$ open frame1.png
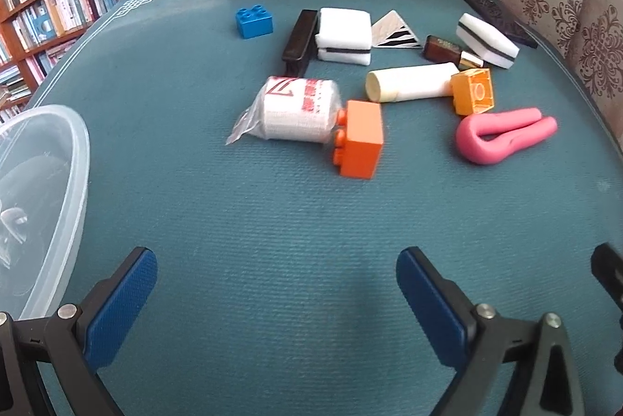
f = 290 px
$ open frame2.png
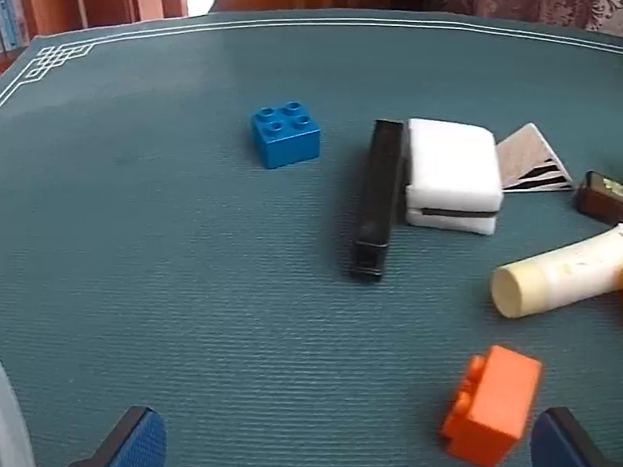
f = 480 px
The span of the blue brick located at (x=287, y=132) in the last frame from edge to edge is 1.4 inches.
